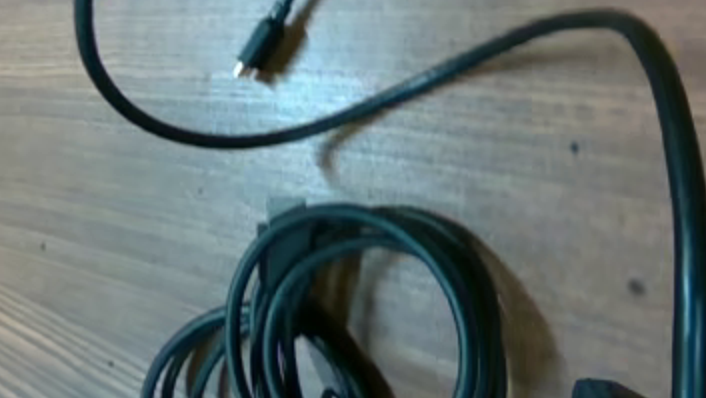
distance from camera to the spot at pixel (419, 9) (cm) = 24.0
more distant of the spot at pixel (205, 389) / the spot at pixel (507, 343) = spot at pixel (205, 389)
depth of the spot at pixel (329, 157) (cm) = 25.6
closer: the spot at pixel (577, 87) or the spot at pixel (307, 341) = spot at pixel (577, 87)
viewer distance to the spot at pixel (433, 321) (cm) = 23.1
